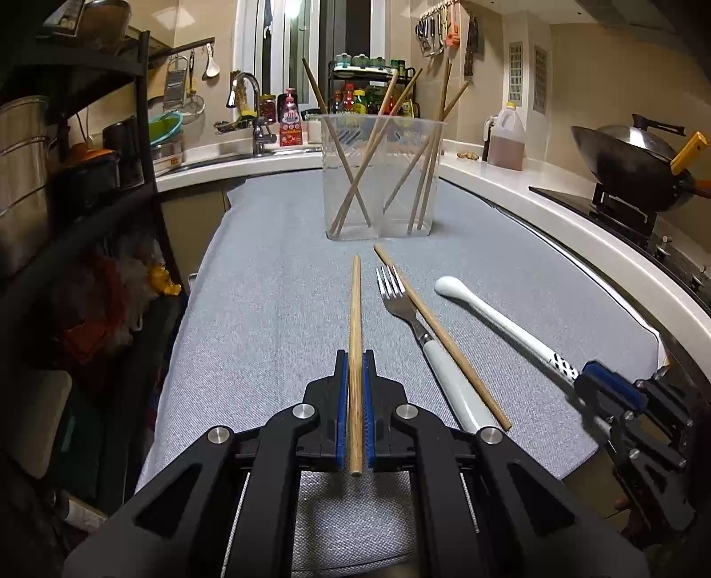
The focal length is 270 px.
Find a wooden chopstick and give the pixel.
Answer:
(356, 311)

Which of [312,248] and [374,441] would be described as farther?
[312,248]

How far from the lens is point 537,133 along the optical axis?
2.468ft

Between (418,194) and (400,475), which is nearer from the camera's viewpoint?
(400,475)

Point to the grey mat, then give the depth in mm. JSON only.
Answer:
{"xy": [267, 311], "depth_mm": 220}

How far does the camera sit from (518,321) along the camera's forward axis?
0.21 m

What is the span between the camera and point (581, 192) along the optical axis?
644 millimetres

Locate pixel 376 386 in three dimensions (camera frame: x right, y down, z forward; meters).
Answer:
(0.007, 0.034, 0.092)

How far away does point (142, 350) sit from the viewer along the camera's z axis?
0.55 meters

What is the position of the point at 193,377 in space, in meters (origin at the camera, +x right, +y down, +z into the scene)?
(-0.112, 0.061, 0.158)

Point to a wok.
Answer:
(631, 165)

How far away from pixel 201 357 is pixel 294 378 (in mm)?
75

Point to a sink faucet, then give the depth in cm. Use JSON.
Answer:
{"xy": [257, 136], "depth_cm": 96.9}

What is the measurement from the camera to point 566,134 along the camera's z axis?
0.67 meters

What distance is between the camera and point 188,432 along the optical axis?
4.85 inches

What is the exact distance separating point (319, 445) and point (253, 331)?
0.493ft

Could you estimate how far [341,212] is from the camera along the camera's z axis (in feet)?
1.06

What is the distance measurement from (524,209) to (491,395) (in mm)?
383

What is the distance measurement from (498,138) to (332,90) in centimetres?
76.8

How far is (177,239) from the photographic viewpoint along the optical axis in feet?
2.39

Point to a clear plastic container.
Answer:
(382,178)

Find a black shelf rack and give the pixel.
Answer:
(141, 112)

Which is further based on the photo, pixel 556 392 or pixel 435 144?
pixel 435 144
